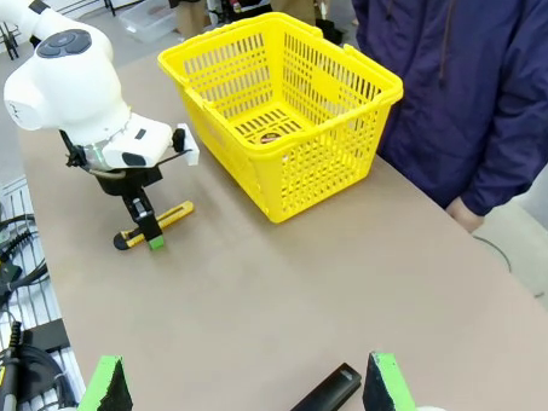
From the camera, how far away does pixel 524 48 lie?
51.4 centimetres

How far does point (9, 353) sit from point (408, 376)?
670mm

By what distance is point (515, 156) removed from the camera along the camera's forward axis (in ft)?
2.016

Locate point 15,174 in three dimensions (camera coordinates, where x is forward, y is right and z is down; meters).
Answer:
(2.234, -1.492, -0.196)

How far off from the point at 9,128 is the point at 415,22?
280.5 centimetres

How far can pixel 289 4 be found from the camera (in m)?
2.135

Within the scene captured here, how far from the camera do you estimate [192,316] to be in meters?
0.589

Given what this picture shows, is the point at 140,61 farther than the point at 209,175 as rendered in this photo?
Yes

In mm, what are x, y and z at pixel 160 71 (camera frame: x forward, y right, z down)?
(1058, -284, -343)

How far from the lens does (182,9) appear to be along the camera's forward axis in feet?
7.700

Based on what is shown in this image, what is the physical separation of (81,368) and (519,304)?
0.628 m

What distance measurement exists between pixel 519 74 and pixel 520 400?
43.9cm

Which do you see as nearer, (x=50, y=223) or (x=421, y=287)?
(x=421, y=287)

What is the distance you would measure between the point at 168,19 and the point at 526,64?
3155 mm

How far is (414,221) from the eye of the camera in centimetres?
66.7

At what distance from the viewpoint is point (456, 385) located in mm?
489

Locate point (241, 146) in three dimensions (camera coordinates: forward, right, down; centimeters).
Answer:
(53.5, -3.9, -7.2)

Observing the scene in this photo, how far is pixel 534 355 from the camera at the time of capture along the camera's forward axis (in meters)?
0.498

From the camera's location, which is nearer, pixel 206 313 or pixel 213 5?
pixel 206 313

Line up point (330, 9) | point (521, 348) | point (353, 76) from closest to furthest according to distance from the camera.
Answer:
point (521, 348) < point (353, 76) < point (330, 9)

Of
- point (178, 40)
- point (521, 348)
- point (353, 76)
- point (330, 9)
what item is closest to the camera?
point (521, 348)

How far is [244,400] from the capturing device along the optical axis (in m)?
0.502

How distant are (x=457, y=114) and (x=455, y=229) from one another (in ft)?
0.585
